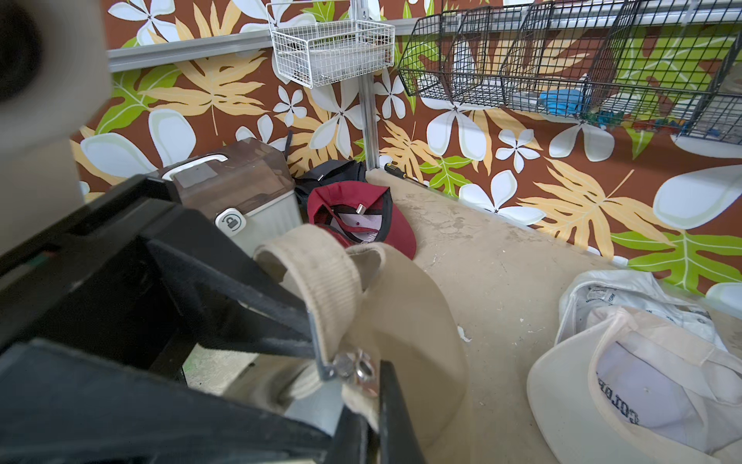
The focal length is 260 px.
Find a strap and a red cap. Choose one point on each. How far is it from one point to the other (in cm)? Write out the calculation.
Strap: at (307, 253), depth: about 8.8 cm
Red cap: at (351, 207), depth: about 61.7 cm
Gap in the image plane: about 6.4 cm
Depth gap = 61.7 - 8.8 = 52.9 cm
Distance = sqrt(gap in the image plane^2 + depth gap^2) = sqrt(6.4^2 + 52.9^2) = 53.3 cm
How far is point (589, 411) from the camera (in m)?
0.33
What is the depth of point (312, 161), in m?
0.84
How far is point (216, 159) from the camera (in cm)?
57.0
